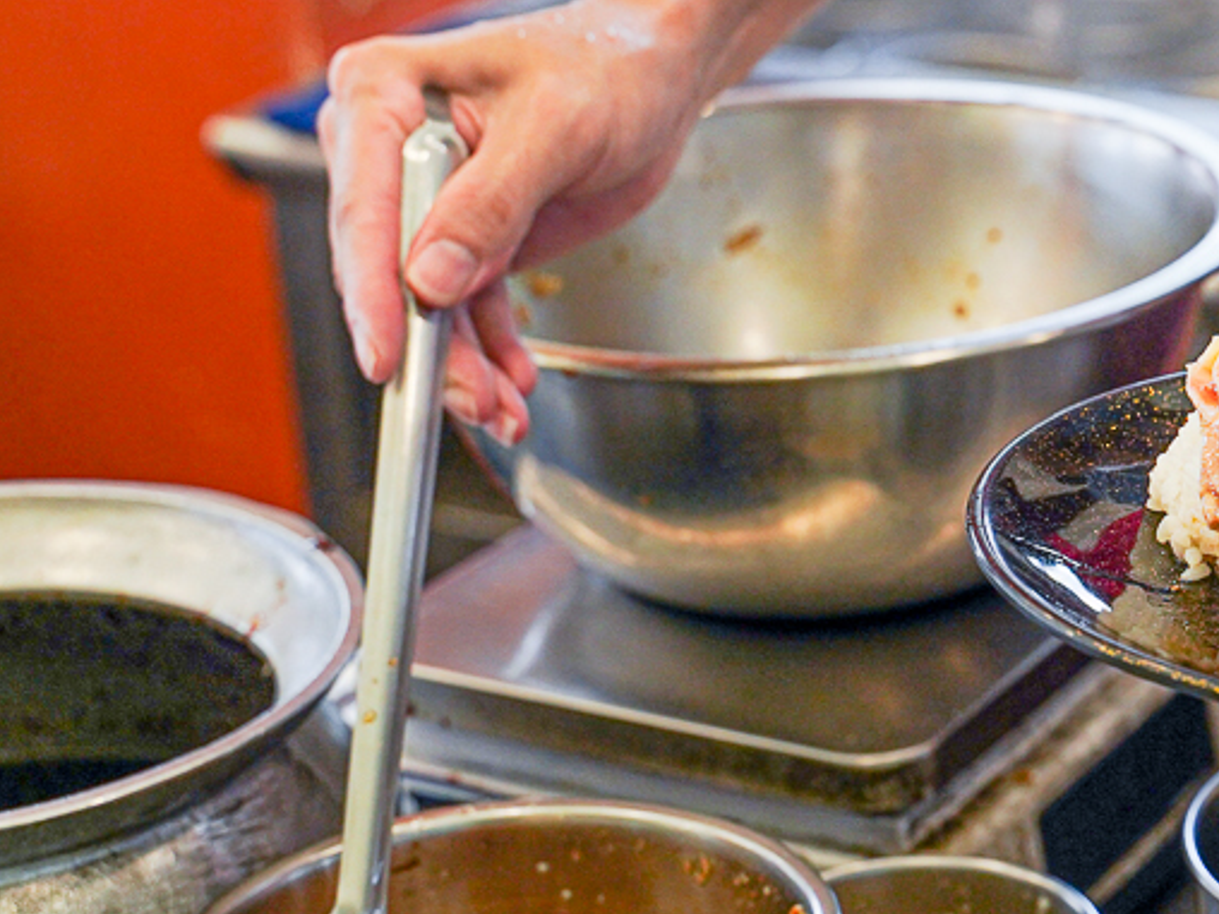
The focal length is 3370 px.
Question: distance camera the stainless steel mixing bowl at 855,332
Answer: roughly 1210 mm

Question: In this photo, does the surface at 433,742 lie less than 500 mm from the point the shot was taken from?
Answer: no

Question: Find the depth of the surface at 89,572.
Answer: roughly 950 mm

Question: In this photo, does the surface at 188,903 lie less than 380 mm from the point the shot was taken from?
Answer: no

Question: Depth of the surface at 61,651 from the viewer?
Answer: roughly 942 mm

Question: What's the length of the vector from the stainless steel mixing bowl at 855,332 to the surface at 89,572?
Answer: roughly 340 mm

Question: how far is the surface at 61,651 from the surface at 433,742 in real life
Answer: roughly 141 mm

